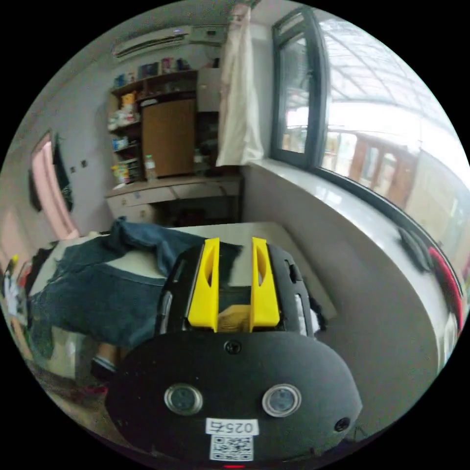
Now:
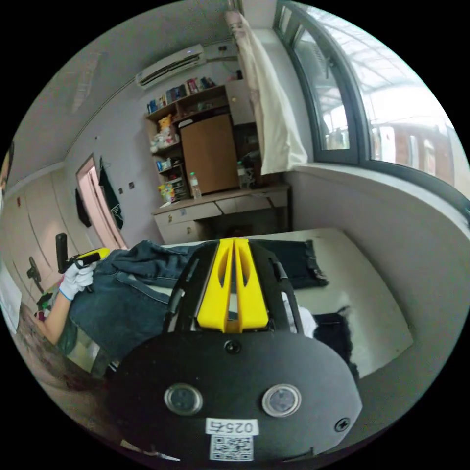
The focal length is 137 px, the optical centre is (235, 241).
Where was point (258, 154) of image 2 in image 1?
[216, 144]
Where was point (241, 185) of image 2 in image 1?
[196, 172]
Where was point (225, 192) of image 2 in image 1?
[180, 177]
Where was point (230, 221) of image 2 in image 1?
[183, 205]
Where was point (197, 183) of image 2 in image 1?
[154, 166]
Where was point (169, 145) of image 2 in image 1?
[128, 123]
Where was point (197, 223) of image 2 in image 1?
[150, 206]
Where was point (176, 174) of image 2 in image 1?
[131, 154]
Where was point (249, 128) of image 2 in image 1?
[212, 116]
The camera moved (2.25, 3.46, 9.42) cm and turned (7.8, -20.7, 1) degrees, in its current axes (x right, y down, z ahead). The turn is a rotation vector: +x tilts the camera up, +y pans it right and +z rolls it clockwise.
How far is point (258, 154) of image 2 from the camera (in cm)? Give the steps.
In image 1: (216, 144)
Lens distortion: too large to triangulate
Depth ≈ 105.4 cm
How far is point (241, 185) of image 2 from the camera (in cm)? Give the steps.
In image 1: (196, 172)
Lens distortion: too large to triangulate
Depth ≈ 115.2 cm
